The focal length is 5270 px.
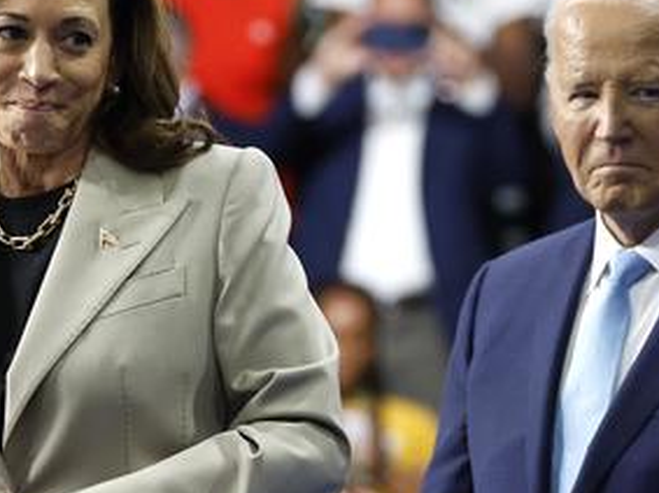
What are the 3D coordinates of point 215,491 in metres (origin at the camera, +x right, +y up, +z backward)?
(-0.11, -0.24, -5.18)

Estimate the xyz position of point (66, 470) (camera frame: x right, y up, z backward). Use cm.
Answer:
(-26, -23, -529)

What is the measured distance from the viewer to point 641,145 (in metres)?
5.31

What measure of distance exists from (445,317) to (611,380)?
9.14m

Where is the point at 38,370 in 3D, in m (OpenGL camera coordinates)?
(-0.29, -0.12, -5.27)

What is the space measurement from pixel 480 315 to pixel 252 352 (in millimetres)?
459

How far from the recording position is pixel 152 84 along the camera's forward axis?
562cm

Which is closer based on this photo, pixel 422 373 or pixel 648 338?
pixel 648 338

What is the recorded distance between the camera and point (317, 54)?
596 inches

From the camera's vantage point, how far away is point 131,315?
5.36 meters

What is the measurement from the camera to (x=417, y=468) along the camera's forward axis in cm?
1413

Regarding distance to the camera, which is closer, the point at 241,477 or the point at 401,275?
the point at 241,477

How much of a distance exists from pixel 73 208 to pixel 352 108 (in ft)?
30.9

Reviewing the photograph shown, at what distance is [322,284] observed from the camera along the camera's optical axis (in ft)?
48.0

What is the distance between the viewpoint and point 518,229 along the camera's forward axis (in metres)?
14.7

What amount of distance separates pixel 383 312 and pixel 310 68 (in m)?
0.88

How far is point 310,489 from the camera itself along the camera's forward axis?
5.30m

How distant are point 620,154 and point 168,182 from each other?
53cm

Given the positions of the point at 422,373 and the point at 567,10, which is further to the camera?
the point at 422,373

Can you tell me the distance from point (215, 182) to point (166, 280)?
191 millimetres

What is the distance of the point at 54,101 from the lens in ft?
17.9
